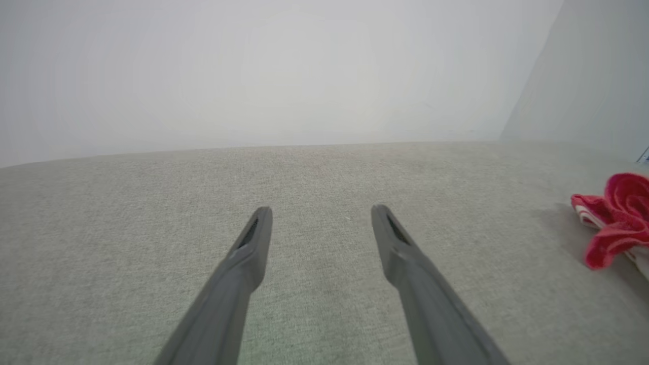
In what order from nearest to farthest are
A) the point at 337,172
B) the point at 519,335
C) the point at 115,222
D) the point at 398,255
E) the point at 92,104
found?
the point at 398,255 < the point at 519,335 < the point at 115,222 < the point at 337,172 < the point at 92,104

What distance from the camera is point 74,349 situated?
4.79 inches

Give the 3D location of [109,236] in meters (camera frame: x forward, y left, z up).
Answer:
(0.186, 0.163, -0.051)

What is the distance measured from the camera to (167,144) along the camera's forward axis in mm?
457

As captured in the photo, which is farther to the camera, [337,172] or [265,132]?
[265,132]

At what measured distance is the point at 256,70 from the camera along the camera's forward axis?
1.426 ft

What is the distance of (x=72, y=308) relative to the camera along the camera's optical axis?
0.139m

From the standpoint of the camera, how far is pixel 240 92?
1.463 feet

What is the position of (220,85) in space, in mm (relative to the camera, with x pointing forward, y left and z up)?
(432, 177, 148)

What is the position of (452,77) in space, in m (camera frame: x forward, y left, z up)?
(0.548, -0.283, 0.205)

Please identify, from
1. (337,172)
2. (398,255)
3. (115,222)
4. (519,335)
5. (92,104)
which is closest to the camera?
(398,255)

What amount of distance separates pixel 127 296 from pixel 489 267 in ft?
0.798

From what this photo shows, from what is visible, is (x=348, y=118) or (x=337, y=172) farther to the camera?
(x=348, y=118)

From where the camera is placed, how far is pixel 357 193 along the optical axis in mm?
247

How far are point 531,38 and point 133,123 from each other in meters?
0.834

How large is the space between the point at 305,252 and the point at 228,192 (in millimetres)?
104

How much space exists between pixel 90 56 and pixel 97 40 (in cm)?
2.7

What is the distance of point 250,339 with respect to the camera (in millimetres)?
132

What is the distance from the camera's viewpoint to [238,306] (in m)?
0.069

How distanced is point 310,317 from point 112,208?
7.81 inches

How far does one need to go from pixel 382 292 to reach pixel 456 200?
0.137 meters

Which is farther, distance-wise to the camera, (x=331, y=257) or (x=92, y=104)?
(x=92, y=104)

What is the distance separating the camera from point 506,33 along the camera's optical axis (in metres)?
0.522
